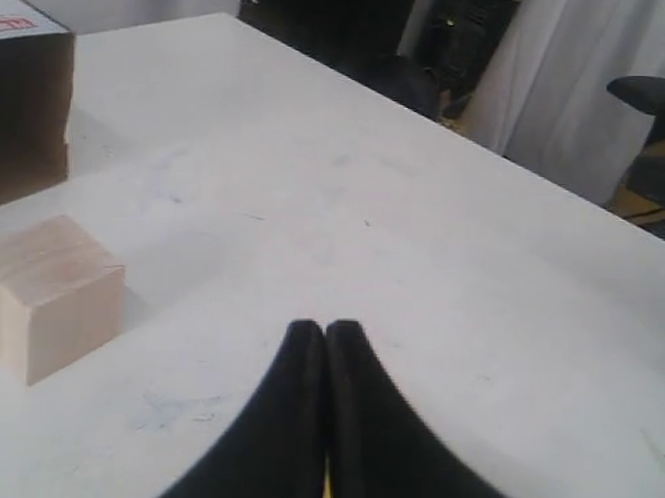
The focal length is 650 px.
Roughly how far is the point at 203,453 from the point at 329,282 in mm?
182

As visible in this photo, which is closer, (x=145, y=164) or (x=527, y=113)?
(x=145, y=164)

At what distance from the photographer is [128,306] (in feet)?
1.458

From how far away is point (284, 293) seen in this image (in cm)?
49.5

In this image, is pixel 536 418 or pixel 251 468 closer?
pixel 251 468

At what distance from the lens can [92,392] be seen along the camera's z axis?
38.5 centimetres

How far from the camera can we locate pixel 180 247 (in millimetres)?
507

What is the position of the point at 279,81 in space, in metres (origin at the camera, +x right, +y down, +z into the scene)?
(-0.067, -0.211, 0.813)

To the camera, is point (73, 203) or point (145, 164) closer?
point (73, 203)

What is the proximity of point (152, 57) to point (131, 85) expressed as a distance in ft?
0.290

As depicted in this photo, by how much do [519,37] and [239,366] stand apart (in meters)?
1.662

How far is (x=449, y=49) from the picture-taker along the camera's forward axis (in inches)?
94.69

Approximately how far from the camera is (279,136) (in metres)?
0.695

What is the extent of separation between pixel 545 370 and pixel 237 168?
32.1cm

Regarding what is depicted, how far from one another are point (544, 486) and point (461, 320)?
0.458ft

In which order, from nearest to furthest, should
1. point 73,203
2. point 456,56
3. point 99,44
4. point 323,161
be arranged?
point 73,203, point 323,161, point 99,44, point 456,56

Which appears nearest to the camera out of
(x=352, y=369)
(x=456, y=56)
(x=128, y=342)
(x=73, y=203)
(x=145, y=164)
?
(x=352, y=369)

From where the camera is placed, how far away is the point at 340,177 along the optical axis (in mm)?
654

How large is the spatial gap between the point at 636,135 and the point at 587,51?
0.257 metres

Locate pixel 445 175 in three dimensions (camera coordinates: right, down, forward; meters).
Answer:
(0.124, -0.081, 0.716)

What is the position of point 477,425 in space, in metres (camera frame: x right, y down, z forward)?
(0.093, 0.113, 0.438)

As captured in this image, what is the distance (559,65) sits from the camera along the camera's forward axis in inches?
71.30

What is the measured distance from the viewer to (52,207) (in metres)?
0.509
